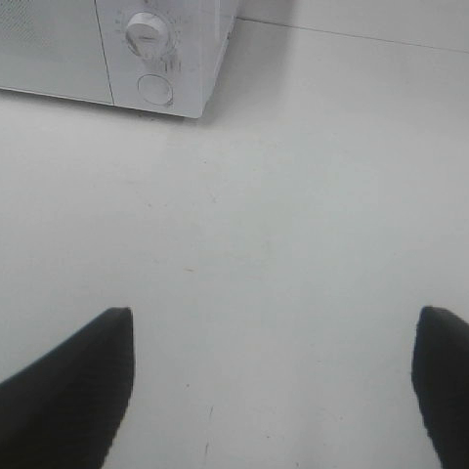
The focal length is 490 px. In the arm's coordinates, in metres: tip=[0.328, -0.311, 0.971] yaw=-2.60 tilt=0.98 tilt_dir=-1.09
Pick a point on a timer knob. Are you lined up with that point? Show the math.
Timer knob: at (147, 31)
Spot straight below the gripper: below the image
Gap right in the image ≈ -0.093 m
Gap up in the image ≈ 0.335 m
Image right, in the arm's axes = (cos(yaw), sin(yaw)) = (cos(-2.60), sin(-2.60)) = (-0.857, -0.516)
Image up, in the arm's axes = (-sin(yaw), cos(yaw)) = (0.516, -0.857)
Move = gap right · image right + gap up · image up = -0.093 · (-0.857, -0.516) + 0.335 · (0.516, -0.857) = (0.253, -0.239) m
Target = tip + move = (0.328, -0.311) + (0.253, -0.239) = (0.581, -0.550) m
Length of the move = √(0.253² + (-0.239)²) = 0.348 m
Lined up (within 0.02 m)? 0.348 ≥ 0.02, so no
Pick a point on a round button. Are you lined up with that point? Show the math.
Round button: at (153, 87)
Spot straight below the gripper: below the image
Gap right in the image ≈ -0.096 m
Gap up in the image ≈ 0.345 m
Image right, in the arm's axes = (cos(yaw), sin(yaw)) = (cos(-2.60), sin(-2.60)) = (-0.857, -0.516)
Image up, in the arm's axes = (-sin(yaw), cos(yaw)) = (0.516, -0.857)
Move = gap right · image right + gap up · image up = -0.096 · (-0.857, -0.516) + 0.345 · (0.516, -0.857) = (0.260, -0.246) m
Target = tip + move = (0.328, -0.311) + (0.260, -0.246) = (0.588, -0.557) m
Length of the move = √(0.260² + (-0.246)²) = 0.358 m
Lined up (within 0.02 m)? 0.358 ≥ 0.02, so no
